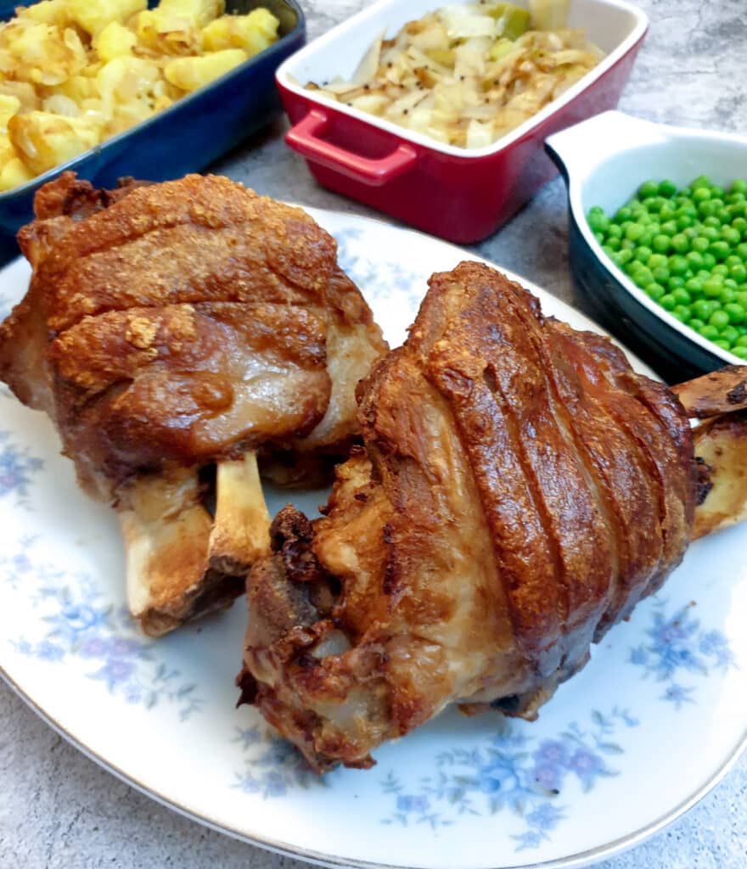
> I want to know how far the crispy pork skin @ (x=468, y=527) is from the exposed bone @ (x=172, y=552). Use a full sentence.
distance from the crispy pork skin @ (x=468, y=527) to the exposed bone @ (x=172, y=552) is roughly 10.8 cm
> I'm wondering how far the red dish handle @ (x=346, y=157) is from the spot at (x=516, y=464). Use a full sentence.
The real-world distance between the spot at (x=516, y=464) and the red dish handle @ (x=346, y=157) is approximately 21.8 cm.
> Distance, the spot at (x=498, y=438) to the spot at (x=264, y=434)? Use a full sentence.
The Euclidean distance from the spot at (x=498, y=438) to the spot at (x=264, y=434) measures 9.0 cm.
